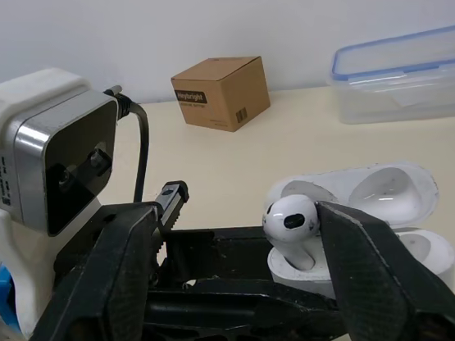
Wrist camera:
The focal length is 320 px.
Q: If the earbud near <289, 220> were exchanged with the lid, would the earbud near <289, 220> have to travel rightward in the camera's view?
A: no
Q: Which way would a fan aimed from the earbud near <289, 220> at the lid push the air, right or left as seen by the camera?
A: left
